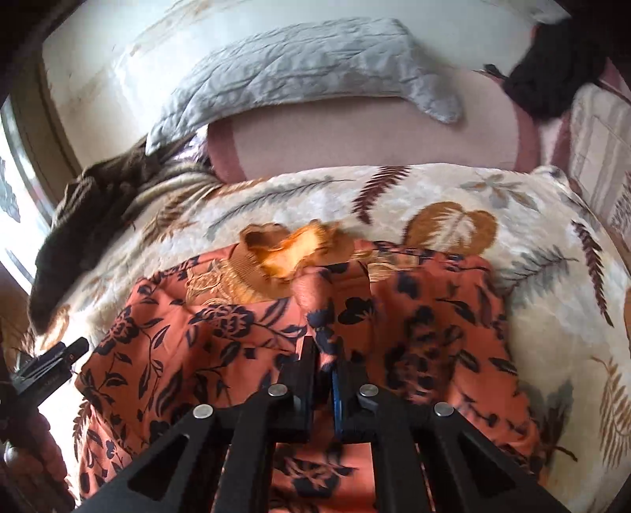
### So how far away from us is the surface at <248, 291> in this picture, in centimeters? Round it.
25 cm, roughly.

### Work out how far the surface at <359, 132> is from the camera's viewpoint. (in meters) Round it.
That's 0.39 m.

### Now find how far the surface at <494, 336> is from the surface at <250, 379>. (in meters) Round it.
Somewhere around 0.21 m.

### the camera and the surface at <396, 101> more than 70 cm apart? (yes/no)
no

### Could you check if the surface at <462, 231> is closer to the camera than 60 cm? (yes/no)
yes

